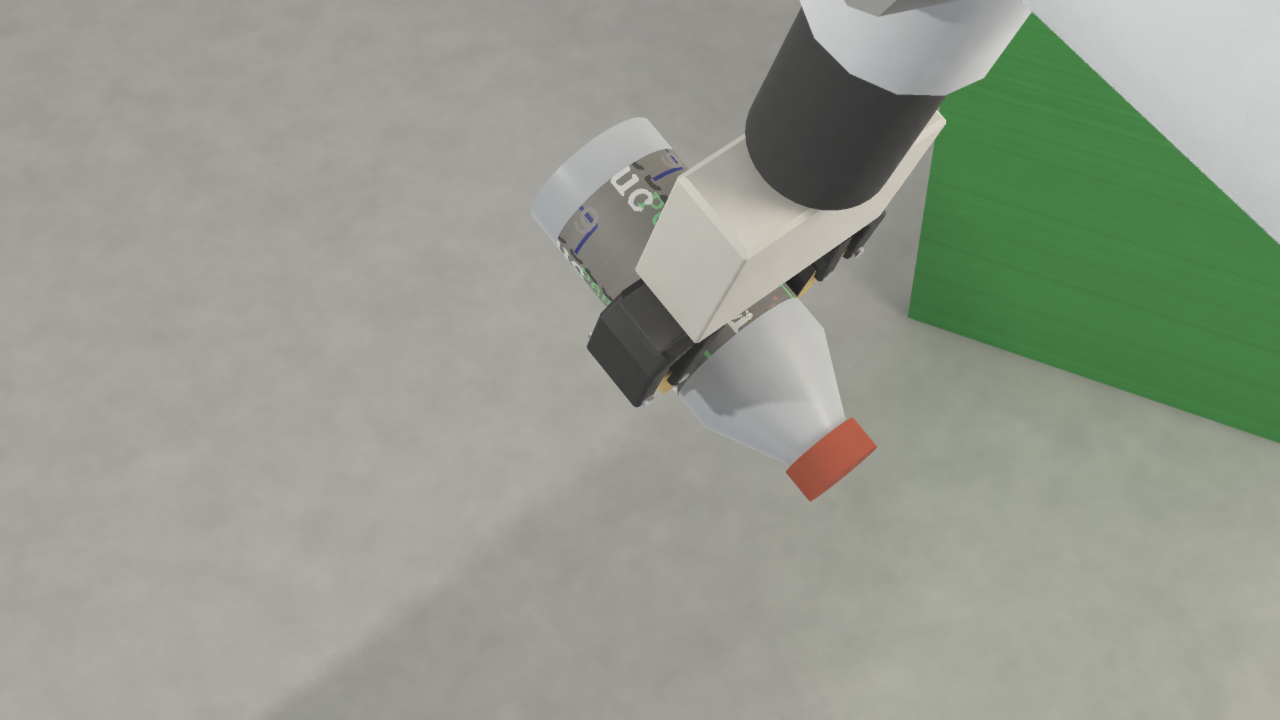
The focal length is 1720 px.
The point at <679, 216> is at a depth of four hundred ninety millimetres.
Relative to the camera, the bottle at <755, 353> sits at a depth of five hundred seventy-two millimetres.
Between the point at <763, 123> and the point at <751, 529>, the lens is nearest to the point at <763, 123>.
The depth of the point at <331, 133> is two thousand two hundred seventy-six millimetres.
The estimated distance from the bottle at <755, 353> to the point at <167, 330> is one thousand five hundred sixty-nine millimetres.
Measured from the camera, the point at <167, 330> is two thousand twenty-four millimetres away.
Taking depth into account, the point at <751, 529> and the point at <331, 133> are eight hundred forty-eight millimetres apart.
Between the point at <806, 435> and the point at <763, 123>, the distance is one hundred forty-five millimetres.
